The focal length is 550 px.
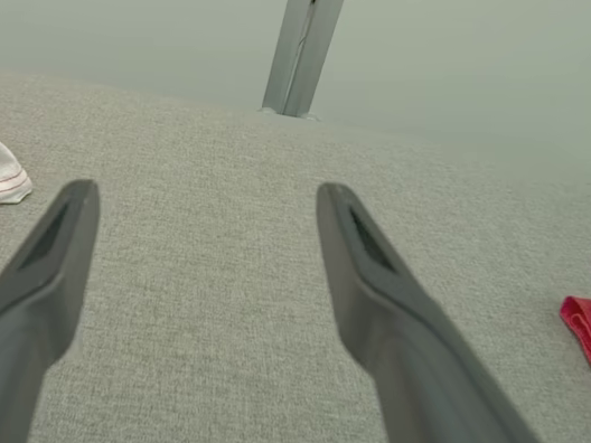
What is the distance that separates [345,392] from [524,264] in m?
0.171

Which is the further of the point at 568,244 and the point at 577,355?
the point at 568,244

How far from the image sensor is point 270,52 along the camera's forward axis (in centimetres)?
76.4

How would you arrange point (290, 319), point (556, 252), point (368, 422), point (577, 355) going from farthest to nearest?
1. point (556, 252)
2. point (577, 355)
3. point (290, 319)
4. point (368, 422)

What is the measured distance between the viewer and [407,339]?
0.251ft

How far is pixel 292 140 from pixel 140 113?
0.121 m

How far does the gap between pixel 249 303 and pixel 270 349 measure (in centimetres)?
2.7

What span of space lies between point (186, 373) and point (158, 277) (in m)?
0.054

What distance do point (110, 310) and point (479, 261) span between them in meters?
0.221

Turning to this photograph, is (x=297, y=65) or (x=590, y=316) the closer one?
(x=590, y=316)

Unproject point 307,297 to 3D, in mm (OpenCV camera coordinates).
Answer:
(5, 37, 284)

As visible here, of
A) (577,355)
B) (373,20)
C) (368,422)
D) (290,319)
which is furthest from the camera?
(373,20)

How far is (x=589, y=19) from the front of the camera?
2.691 feet

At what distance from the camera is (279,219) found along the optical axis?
332 mm

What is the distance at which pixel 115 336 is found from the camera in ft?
0.762

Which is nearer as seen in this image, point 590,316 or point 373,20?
point 590,316

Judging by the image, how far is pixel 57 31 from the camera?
689mm

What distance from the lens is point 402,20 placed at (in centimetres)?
77.2

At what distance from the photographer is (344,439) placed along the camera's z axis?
230 millimetres

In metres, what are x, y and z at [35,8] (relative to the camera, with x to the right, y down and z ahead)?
(-0.346, -0.287, 0.666)

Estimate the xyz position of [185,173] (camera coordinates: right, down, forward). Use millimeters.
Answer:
(-71, -31, 347)

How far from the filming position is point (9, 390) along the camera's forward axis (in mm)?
65

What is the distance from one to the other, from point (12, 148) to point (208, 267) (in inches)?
6.17
